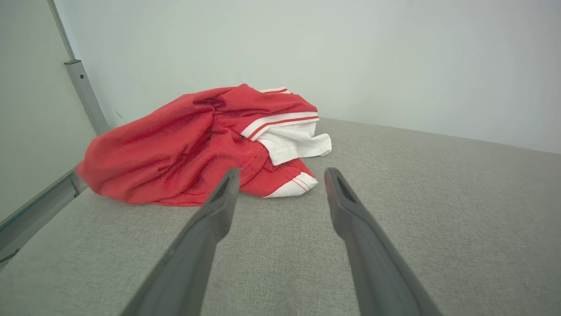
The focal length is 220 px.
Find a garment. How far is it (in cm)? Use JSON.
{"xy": [188, 144], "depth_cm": 22.4}
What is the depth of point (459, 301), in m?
0.17
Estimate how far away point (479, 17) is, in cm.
44.5
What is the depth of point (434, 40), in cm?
48.5
